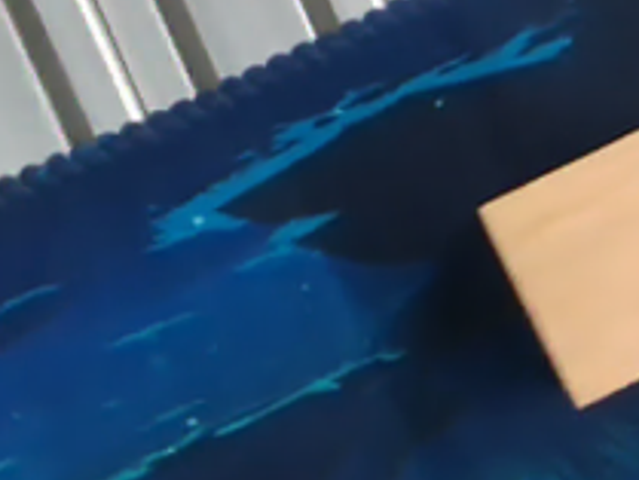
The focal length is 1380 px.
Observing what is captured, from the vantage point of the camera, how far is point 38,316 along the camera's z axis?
430mm

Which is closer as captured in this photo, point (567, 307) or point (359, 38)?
point (567, 307)

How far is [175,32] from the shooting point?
0.426 meters

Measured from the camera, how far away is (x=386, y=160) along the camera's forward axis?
0.420 metres

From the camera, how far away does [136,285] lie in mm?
427

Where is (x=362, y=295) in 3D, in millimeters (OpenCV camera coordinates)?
(13, 17, 420)

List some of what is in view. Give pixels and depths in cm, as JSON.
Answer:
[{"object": "block", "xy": [631, 258], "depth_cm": 35.4}]

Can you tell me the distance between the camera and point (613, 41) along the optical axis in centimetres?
41.3

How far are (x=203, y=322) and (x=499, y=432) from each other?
95 mm

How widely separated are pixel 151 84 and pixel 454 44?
9.2 cm

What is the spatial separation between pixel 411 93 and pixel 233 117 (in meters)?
0.054

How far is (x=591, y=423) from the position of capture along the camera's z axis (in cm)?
41.4

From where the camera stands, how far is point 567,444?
1.361 ft

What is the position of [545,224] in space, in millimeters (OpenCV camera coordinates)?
(59, -4, 356)

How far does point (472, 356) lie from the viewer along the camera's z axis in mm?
417

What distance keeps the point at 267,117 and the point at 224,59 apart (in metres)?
0.022
